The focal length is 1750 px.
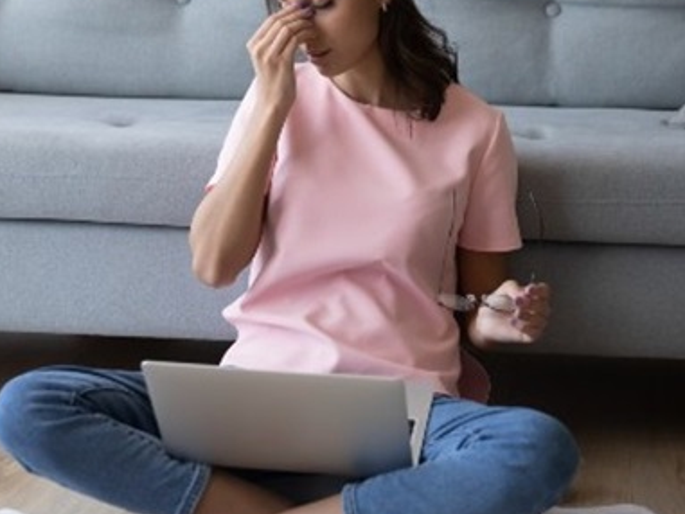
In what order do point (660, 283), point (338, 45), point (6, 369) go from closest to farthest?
point (338, 45) < point (660, 283) < point (6, 369)

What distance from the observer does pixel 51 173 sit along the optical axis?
2.50 metres

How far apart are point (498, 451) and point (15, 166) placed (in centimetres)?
94

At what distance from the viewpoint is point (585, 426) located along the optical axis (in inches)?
106

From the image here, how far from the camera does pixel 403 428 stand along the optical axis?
6.25 feet

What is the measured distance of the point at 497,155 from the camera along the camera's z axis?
2225 mm

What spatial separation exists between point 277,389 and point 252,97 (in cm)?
43

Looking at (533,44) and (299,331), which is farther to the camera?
(533,44)

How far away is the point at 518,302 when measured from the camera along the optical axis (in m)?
2.07

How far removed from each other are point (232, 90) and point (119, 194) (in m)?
0.64

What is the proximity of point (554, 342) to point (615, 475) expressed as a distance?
8.1 inches

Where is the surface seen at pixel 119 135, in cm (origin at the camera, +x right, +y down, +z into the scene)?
(-32, -18, 255)

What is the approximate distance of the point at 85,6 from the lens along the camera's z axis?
10.2 ft

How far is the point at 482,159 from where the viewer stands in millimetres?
2221

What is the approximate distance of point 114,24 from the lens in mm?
3098

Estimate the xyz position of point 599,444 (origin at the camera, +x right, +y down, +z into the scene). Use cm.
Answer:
(38, 28, 260)

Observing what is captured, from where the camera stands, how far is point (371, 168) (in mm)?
2173

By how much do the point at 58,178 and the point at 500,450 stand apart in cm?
88

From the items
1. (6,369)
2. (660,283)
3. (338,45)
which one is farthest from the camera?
(6,369)

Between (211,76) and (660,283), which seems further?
(211,76)

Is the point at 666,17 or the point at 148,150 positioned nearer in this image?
the point at 148,150

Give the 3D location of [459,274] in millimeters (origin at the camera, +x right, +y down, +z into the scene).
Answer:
(152, 22, 2284)

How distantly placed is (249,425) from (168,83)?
125cm
